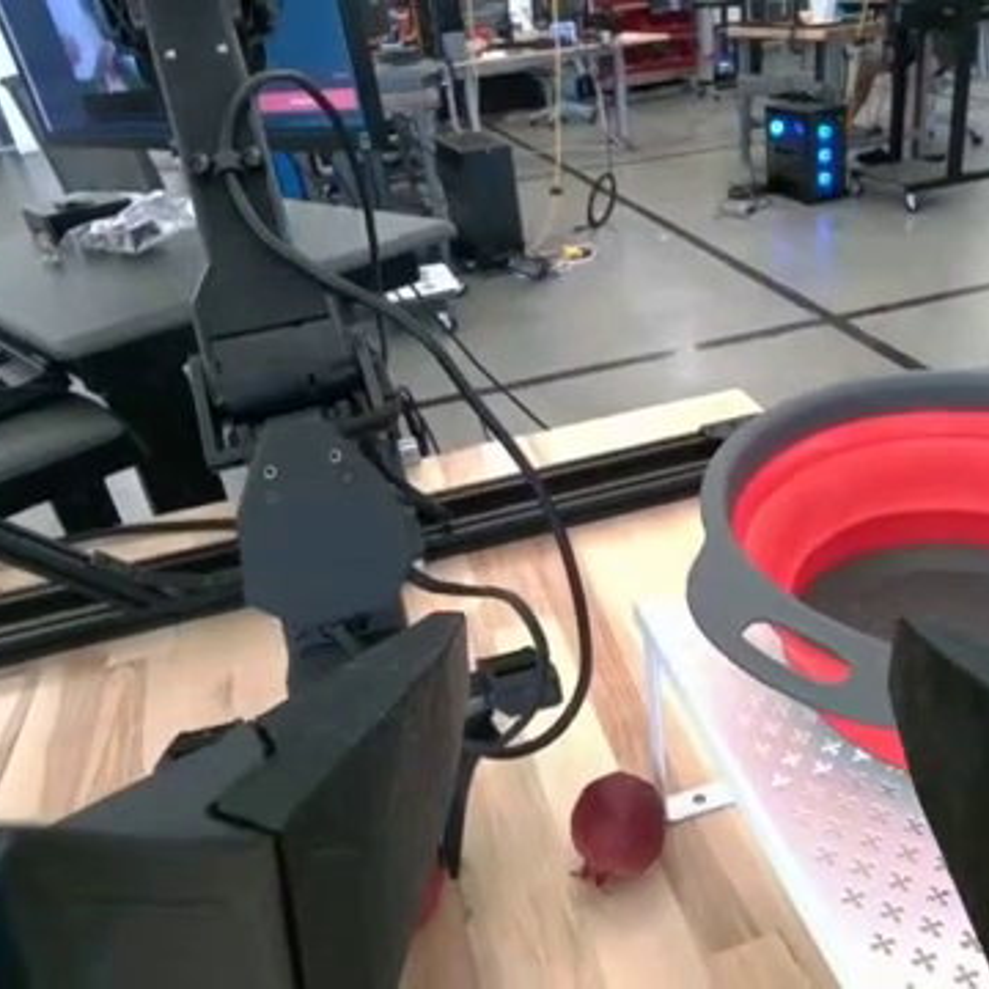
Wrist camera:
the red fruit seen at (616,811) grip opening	0.045 m.
